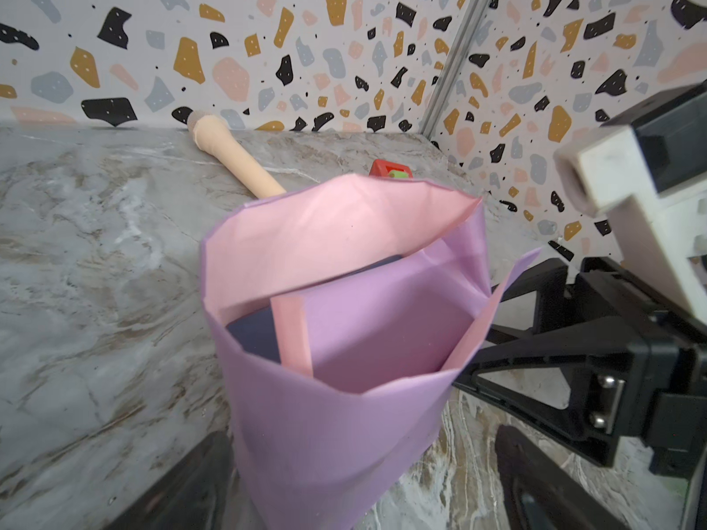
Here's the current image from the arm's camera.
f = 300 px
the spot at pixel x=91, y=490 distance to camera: 18.1 centimeters
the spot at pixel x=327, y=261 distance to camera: 16.8 centimeters
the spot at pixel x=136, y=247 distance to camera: 30.7 centimeters
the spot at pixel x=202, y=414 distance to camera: 22.5 centimeters
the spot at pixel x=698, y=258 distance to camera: 13.5 centimeters
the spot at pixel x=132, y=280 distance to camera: 28.2 centimeters
